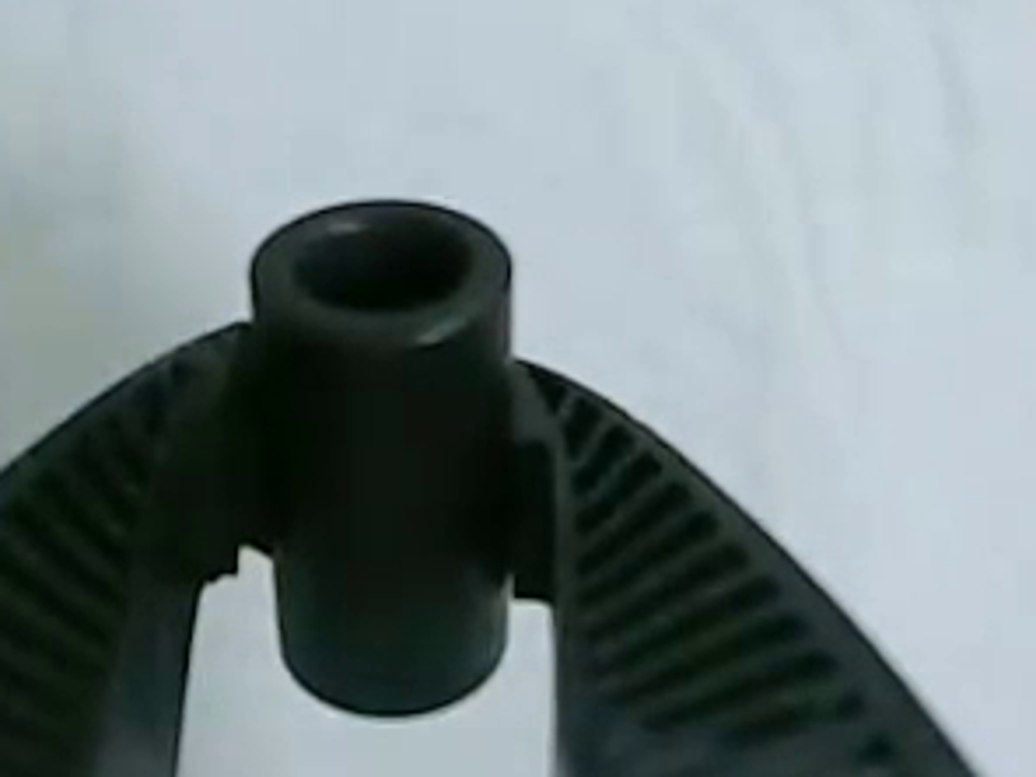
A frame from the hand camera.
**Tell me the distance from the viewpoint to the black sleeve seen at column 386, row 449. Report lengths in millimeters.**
118 millimeters.

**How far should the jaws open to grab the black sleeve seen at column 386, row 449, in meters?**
0.021 meters.

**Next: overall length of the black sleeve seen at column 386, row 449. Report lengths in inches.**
1.7 inches.

